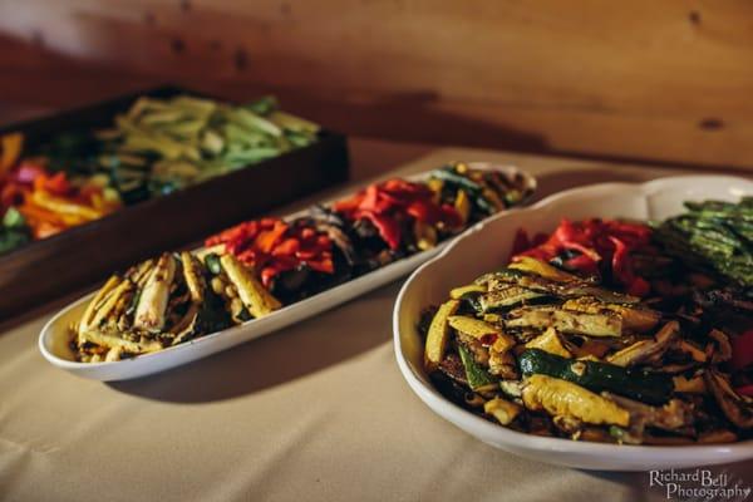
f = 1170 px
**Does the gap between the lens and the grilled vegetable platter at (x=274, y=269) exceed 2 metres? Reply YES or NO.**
NO

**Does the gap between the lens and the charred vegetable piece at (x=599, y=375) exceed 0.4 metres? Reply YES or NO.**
YES

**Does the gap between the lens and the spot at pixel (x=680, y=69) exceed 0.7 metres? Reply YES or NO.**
YES

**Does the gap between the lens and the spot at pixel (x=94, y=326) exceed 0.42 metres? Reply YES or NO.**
YES

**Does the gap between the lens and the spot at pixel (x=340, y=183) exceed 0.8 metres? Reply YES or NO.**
YES

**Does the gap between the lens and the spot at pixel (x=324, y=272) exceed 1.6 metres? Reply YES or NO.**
NO

